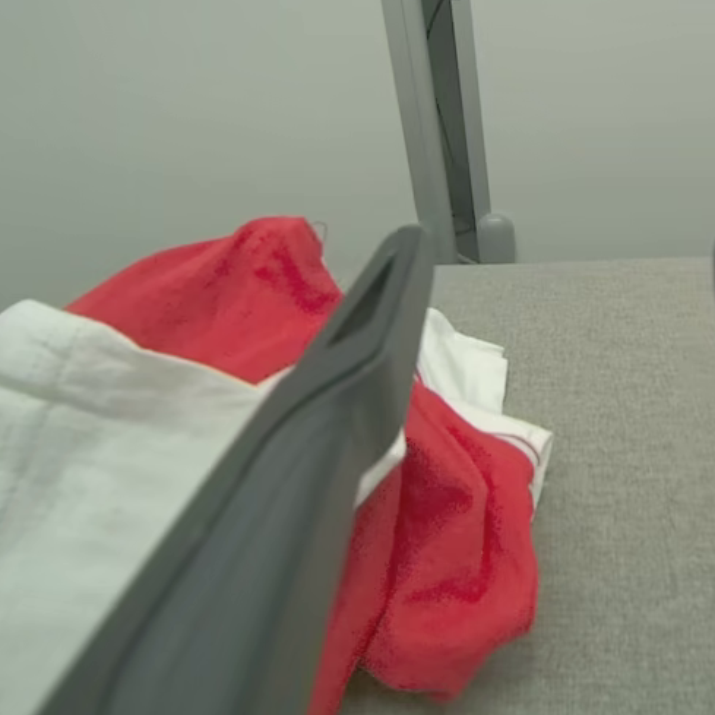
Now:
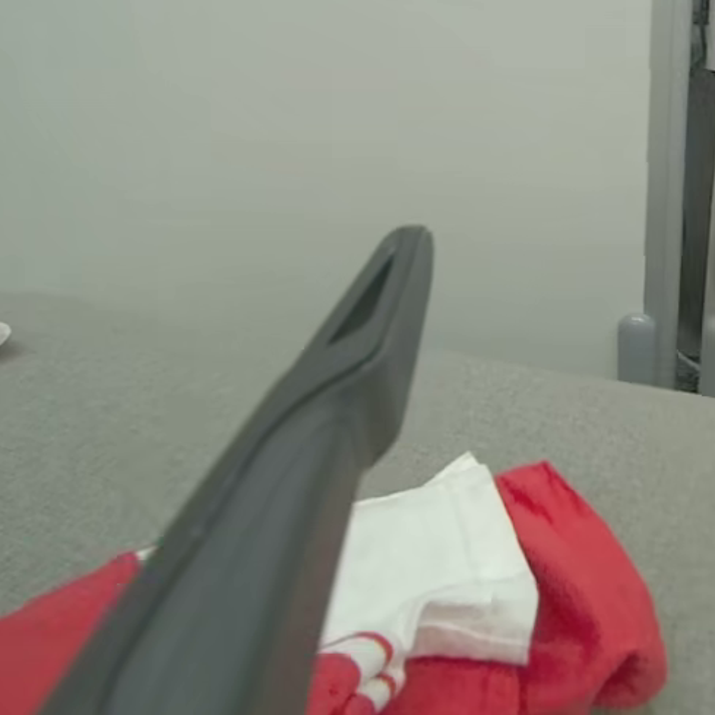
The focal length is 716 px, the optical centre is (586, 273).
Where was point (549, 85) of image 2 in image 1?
[277, 9]
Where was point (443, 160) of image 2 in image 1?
[182, 101]
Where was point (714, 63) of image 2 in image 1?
out of view
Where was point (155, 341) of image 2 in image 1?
out of view
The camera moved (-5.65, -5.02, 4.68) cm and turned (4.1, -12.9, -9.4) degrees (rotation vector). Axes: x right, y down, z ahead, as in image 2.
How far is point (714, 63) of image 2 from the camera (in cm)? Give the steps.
Match in image 1: out of view, so can't triangulate
Depth ≈ 65.0 cm
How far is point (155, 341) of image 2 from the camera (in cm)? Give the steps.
Match in image 1: out of view, so can't triangulate
Depth ≈ 45.2 cm
